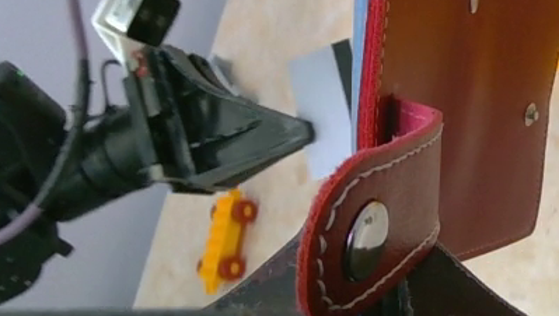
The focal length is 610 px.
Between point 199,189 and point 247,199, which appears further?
point 247,199

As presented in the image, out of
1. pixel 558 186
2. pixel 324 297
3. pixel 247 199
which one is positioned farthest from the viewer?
pixel 247 199

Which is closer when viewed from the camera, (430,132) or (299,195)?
(430,132)

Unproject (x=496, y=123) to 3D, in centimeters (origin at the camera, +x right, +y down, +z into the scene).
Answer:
(6.2, -1.0, 16.6)

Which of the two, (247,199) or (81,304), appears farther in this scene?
(81,304)

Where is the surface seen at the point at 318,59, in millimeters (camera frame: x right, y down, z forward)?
(27, -67, 406)

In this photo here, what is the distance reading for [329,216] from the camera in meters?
0.08

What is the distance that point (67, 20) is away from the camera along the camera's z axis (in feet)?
3.02

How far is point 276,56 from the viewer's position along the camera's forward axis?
80.1 cm

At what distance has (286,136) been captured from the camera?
0.40 metres

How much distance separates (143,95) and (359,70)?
0.32 meters

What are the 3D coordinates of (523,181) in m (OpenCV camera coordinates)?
(0.080, 0.008, 0.191)

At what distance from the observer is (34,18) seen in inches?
35.31

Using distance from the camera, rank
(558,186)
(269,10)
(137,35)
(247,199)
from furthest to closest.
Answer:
(269,10), (247,199), (137,35), (558,186)

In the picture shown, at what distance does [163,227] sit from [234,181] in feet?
1.62

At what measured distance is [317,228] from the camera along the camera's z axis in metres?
0.08

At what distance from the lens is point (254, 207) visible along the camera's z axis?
712 millimetres

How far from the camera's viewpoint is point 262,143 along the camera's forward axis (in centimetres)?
40.4

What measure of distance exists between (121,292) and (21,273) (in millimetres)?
503

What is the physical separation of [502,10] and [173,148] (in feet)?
0.96

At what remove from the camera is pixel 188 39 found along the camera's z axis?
3.361 feet

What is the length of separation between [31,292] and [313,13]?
1.713 feet

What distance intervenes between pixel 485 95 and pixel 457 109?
0.02m
